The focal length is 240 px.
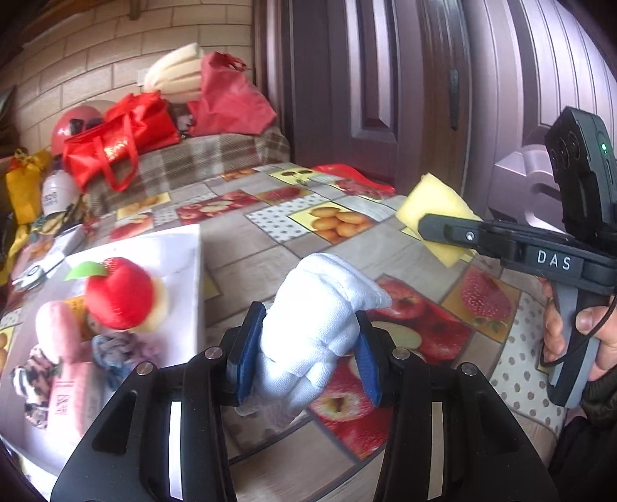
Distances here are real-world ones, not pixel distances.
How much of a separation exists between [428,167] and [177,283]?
1.831ft

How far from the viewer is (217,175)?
27.06 inches

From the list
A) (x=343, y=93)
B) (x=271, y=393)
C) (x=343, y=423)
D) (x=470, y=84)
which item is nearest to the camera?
(x=271, y=393)

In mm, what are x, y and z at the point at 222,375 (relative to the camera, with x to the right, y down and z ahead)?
(-29, 43, 72)

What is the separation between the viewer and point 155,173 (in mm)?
612

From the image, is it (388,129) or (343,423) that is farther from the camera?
(388,129)

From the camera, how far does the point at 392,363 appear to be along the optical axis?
7.3cm

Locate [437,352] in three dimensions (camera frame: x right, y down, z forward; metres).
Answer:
(0.110, 0.083, 0.163)

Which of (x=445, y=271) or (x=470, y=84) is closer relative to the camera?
(x=445, y=271)

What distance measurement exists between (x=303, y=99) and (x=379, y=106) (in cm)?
28.2

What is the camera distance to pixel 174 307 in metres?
0.213

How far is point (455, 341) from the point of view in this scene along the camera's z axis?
0.169 metres

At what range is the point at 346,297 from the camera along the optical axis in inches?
3.56

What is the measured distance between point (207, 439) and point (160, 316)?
0.189 m

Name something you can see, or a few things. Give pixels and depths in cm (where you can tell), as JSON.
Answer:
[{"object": "white tray", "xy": [185, 247], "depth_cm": 27.7}, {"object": "white folded cloth", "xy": [319, 309], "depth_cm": 8.4}, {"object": "red plush apple", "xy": [119, 293], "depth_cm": 13.9}, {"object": "pink plush", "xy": [58, 328]}, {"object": "sponge", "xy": [431, 208], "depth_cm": 14.2}]

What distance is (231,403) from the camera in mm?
66

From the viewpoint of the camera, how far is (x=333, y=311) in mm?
84

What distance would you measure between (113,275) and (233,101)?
0.712 metres
